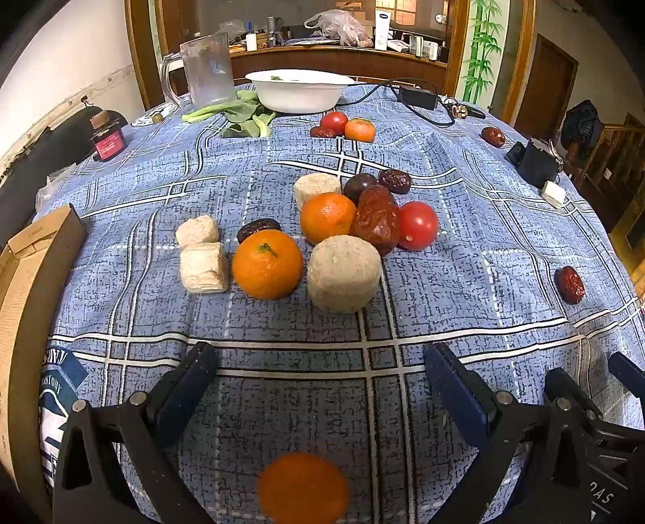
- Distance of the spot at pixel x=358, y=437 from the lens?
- 3.5 inches
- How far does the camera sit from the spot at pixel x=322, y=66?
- 24.5 inches
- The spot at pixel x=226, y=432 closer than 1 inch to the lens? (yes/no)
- no
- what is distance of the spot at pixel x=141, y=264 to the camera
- 5.5 inches
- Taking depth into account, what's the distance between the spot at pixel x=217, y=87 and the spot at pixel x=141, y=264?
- 12.8 inches
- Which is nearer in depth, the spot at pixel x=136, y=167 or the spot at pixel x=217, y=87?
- the spot at pixel x=136, y=167
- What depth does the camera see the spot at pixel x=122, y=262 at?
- 5.3 inches
